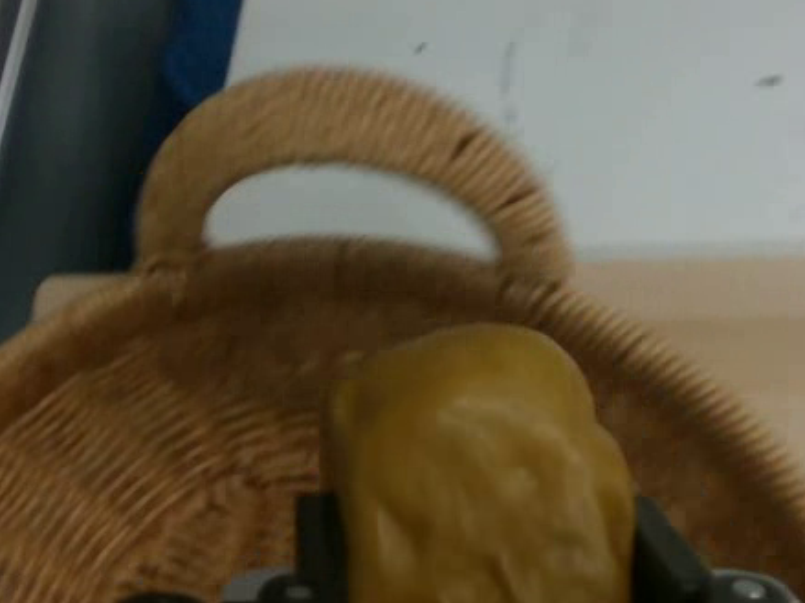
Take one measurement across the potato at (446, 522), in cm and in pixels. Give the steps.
Real size ≈ 4.1 cm
Edge pixels: (343, 522), (633, 522)
Size in pixels = 633 - 343 = 290 px
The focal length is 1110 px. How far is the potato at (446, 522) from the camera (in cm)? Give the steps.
Distance from the camera = focal length · real size / size in pixels = 1110 · 4.1 / 290 = 15.7 cm
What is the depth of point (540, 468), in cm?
15.3
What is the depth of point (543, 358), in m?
0.167
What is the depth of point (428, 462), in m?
0.152
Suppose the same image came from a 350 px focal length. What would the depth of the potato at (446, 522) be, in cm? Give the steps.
Distance from the camera = focal length · real size / size in pixels = 350 · 4.1 / 290 = 4.9 cm
